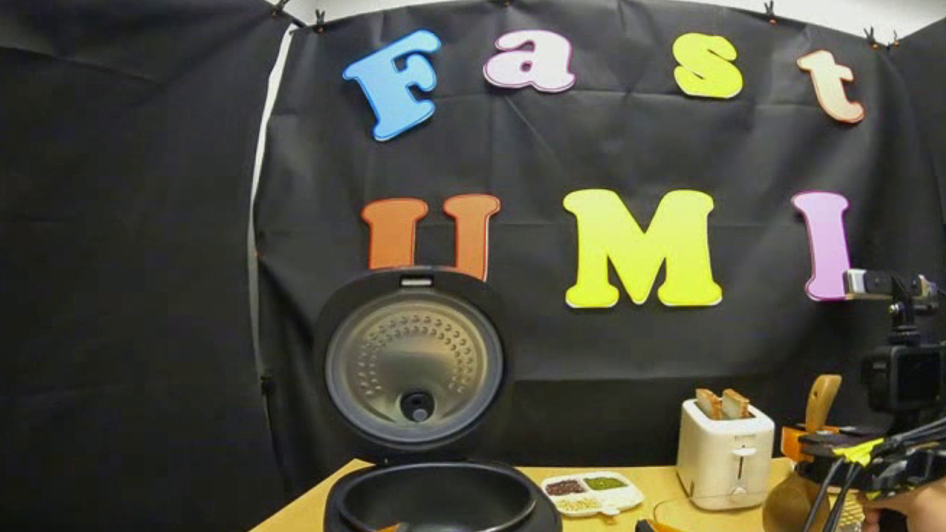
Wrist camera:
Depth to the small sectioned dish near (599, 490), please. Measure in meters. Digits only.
0.703
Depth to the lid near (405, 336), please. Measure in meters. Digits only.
0.466
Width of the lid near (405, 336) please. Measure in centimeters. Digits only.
19.7
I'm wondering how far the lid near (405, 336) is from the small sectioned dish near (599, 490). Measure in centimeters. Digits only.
44.2
